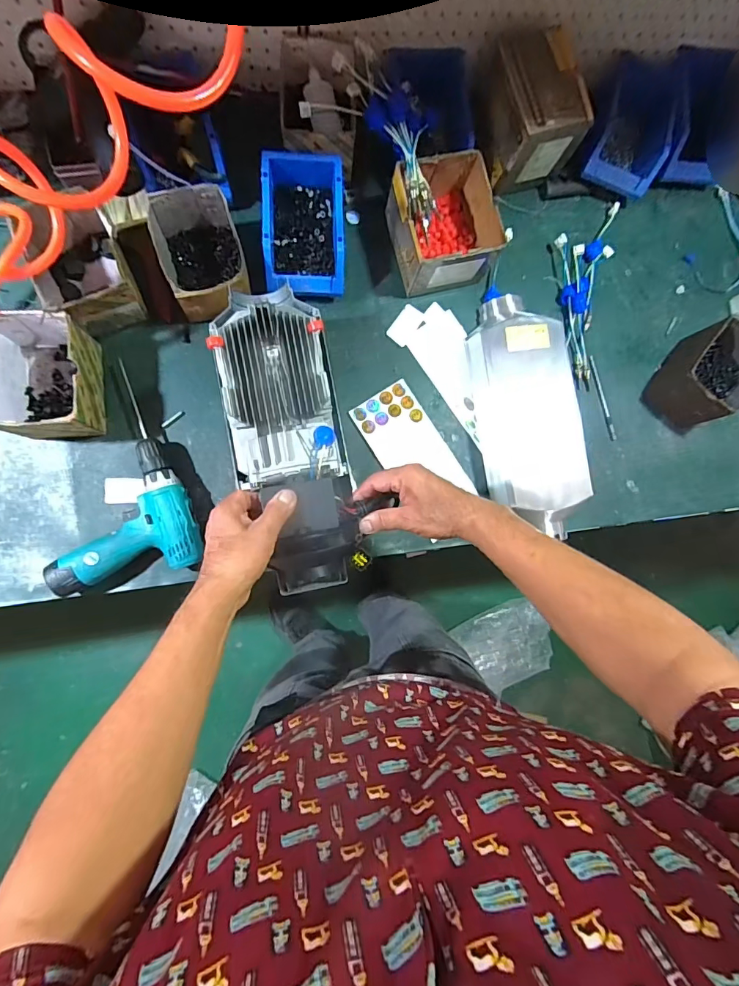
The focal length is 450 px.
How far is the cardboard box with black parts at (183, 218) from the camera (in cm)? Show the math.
Edge pixels: (173, 189), (215, 317)
Physical size ≈ 19.3 cm
Size in pixels = √((215 - 173)² + (317 - 189)²) = 135 px
Depth = focal length · physical size / size in pixels = 450 · 19.3 / 135 = 64.3 cm
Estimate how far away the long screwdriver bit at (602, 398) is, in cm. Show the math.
Edge pixels: (589, 355), (614, 441)
Physical size ≈ 15.0 cm
Size in pixels = √((614 - 589)² + (441 - 355)²) = 90 px
Depth = focal length · physical size / size in pixels = 450 · 15.0 / 90 = 75.0 cm
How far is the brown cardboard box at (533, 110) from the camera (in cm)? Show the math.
Edge pixels: (530, 28), (529, 186)
Physical size ≈ 24.2 cm
Size in pixels = √((530 - 529)² + (186 - 28)²) = 158 px
Depth = focal length · physical size / size in pixels = 450 · 24.2 / 158 = 68.9 cm
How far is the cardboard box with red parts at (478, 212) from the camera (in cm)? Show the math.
Edge pixels: (429, 157), (461, 287)
Physical size ≈ 20.3 cm
Size in pixels = √((461 - 429)² + (287 - 157)²) = 134 px
Depth = focal length · physical size / size in pixels = 450 · 20.3 / 134 = 68.2 cm
